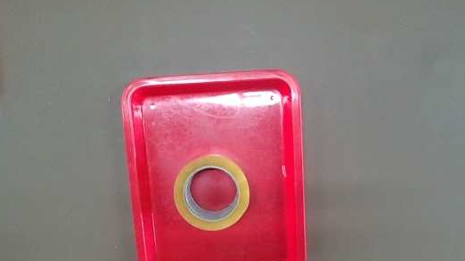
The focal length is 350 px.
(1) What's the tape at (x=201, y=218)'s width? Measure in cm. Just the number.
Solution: 11.1
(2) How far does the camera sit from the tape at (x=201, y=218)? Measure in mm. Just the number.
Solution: 515
